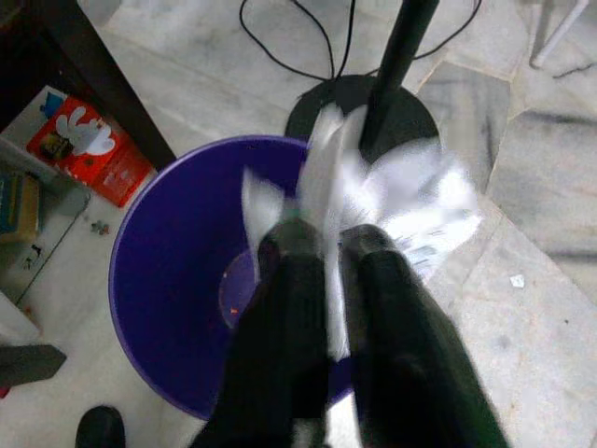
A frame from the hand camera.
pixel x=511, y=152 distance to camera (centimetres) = 73.7
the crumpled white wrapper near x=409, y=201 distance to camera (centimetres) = 11.5
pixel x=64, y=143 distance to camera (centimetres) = 58.8
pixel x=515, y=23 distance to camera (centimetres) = 81.1
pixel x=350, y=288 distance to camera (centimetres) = 7.7
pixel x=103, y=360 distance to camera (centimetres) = 61.4
